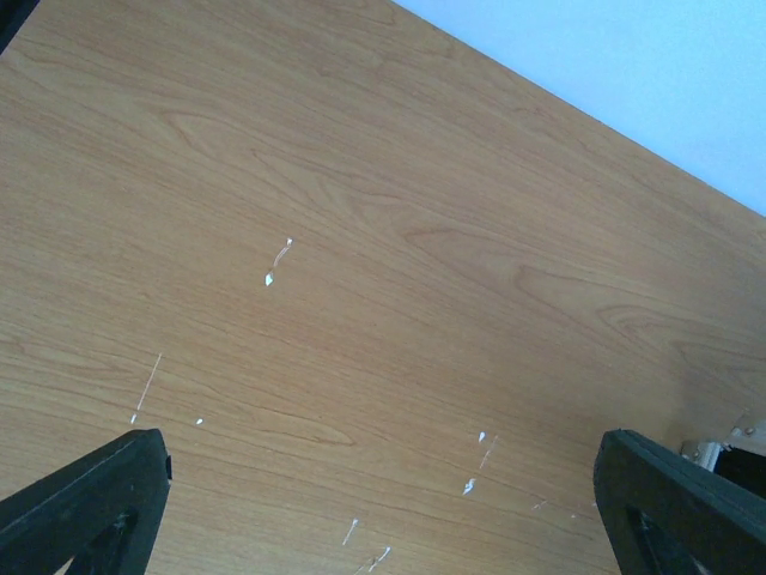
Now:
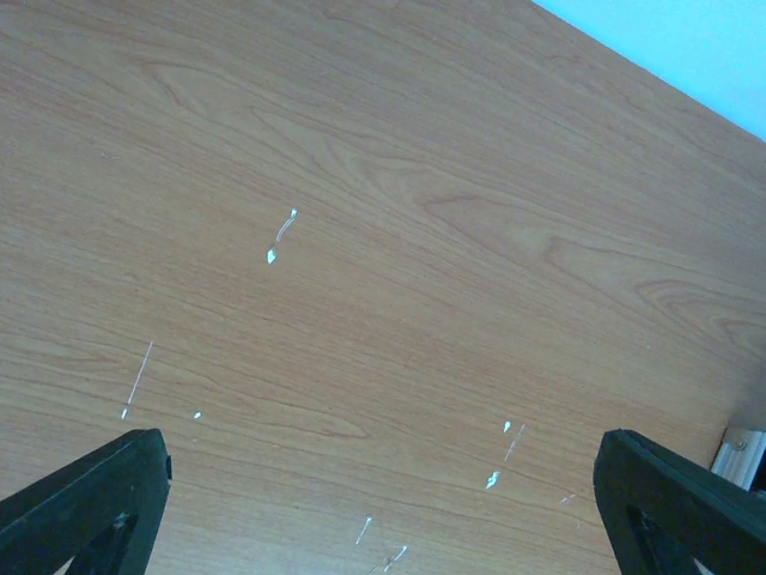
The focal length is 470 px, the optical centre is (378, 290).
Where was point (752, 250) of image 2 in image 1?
[700, 279]
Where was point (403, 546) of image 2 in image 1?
[387, 548]
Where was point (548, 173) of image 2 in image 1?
[515, 209]
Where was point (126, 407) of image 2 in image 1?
[135, 413]
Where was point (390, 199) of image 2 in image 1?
[375, 230]
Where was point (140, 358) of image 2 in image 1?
[149, 369]
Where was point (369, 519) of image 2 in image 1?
[355, 521]
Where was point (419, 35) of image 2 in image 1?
[400, 90]
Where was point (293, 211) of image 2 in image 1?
[289, 240]
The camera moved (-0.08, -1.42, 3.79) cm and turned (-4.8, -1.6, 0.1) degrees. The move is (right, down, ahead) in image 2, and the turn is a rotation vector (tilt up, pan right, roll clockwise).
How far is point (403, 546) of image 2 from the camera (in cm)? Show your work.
Same point in image 1: (387, 548)
Lens distortion: small
Without the rotation = (387, 548) rotated by (4.8, 1.6, -0.1) degrees = (400, 499)
Parallax in y = 499 - 546 = -47 px
Pixels from centre = 499 - 290 = 209 px
Depth = (focal length · move down - pixels from centre · move ahead) / parallax = (470 · (-1.42) - 209 · 3.79) / (-47) = (-667.4 - 792.11) / (-47) = -1459.51 / (-47) = 31.1 cm
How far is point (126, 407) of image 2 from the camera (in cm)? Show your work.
Same point in image 1: (135, 413)
Lens distortion: small
Without the rotation = (135, 413) rotated by (4.8, 1.6, -0.1) degrees = (156, 371)
Parallax in y = 371 - 407 = -36 px
Pixels from centre = 371 - 290 = 81 px
Depth = (focal length · move down - pixels from centre · move ahead) / parallax = (470 · (-1.42) - 81 · 3.79) / (-36) = (-667.4 - 306.99) / (-36) = -974.39 / (-36) = 27.1 cm
